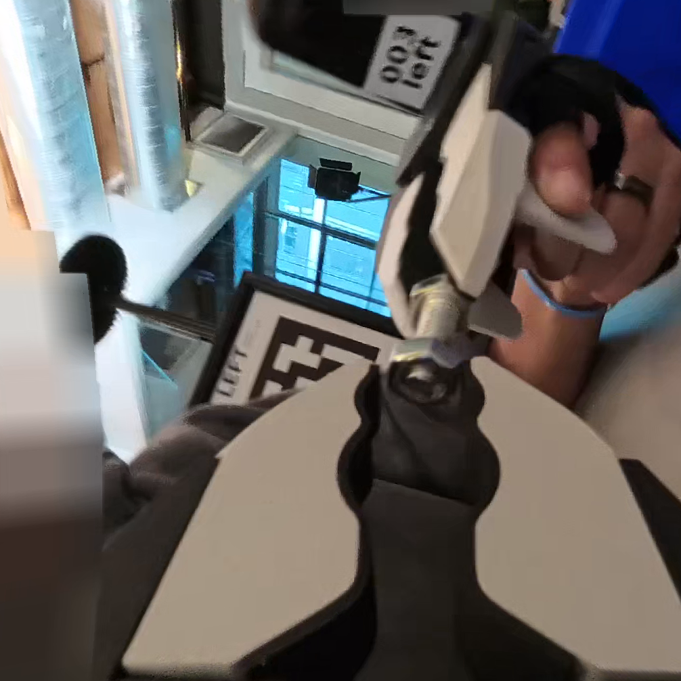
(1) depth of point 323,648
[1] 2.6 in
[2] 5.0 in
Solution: [1] 2.6 in
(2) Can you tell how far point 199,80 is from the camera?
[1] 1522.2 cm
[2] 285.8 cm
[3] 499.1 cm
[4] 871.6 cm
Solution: [3] 499.1 cm
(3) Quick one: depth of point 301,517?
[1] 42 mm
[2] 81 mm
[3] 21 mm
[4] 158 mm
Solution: [2] 81 mm
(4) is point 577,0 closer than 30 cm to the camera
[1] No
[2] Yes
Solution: [1] No
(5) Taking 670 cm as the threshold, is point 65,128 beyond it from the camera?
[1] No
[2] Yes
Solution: [1] No
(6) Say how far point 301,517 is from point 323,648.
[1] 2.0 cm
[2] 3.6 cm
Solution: [1] 2.0 cm
